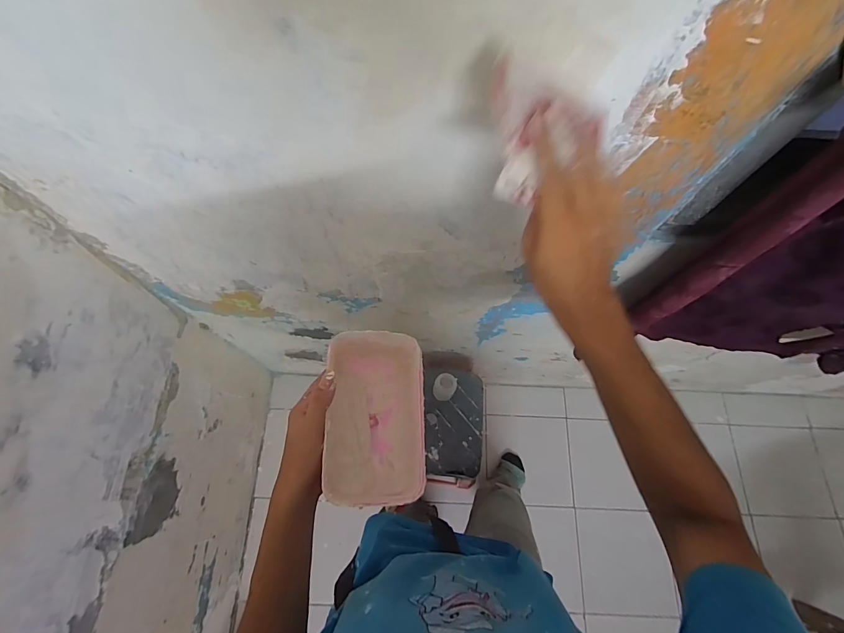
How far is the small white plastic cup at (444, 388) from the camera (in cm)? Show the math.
Edges: (444, 372), (444, 401)
Physical size ≈ 7.2 cm
Apparent size = 401 − 372 = 29 px
Focal length ≈ 390 px
Depth = focal length × physical size ÷ apparent size = 390 × 7.2 ÷ 29 = 96.8 cm
